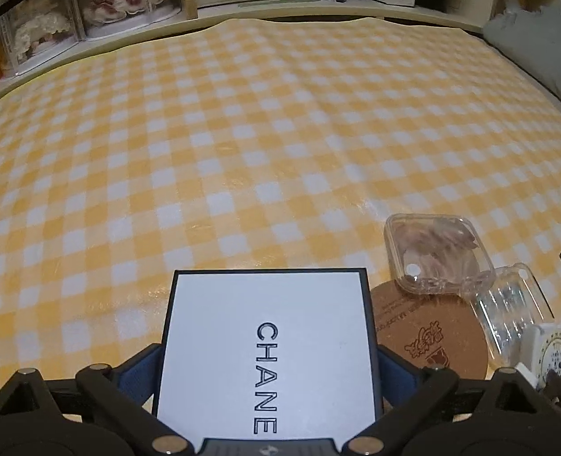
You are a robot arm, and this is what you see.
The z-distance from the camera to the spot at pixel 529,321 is 19.3 centimetres.
